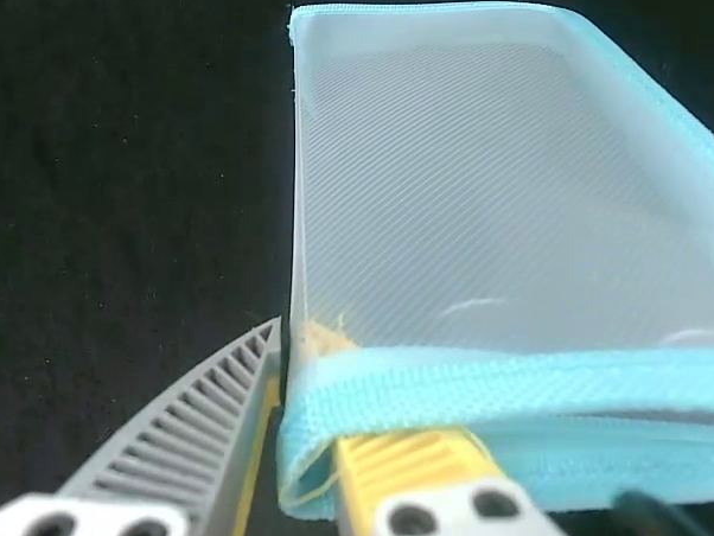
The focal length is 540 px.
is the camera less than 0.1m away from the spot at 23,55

no

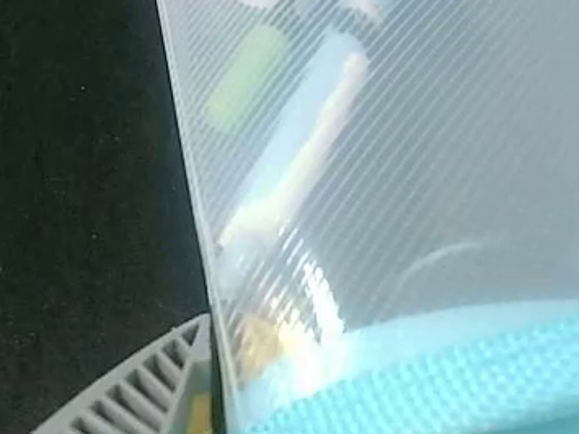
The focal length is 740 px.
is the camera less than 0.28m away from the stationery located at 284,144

yes

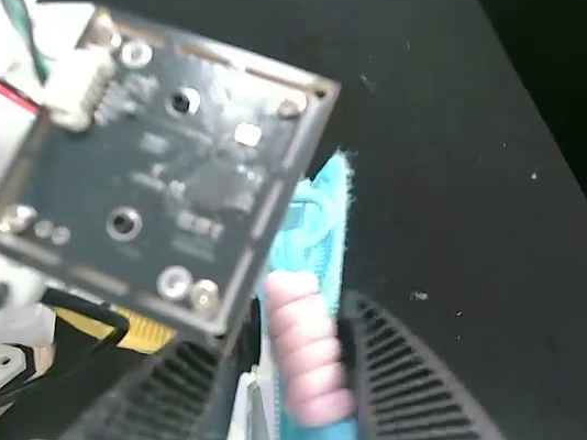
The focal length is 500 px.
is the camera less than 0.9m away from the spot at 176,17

yes

